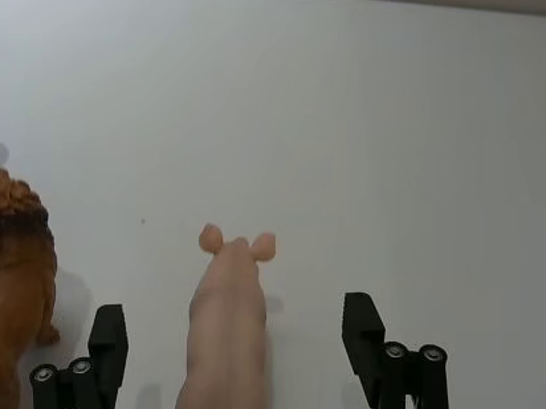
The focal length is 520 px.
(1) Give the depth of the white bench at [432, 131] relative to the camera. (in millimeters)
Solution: About 346 mm
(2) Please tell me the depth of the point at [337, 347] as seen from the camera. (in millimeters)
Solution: About 234 mm
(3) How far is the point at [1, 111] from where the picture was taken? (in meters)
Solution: About 0.309 m
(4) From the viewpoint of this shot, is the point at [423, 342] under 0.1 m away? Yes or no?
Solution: No
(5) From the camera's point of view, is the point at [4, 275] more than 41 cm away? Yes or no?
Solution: No
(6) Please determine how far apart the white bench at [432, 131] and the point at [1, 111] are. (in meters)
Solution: About 0.275 m
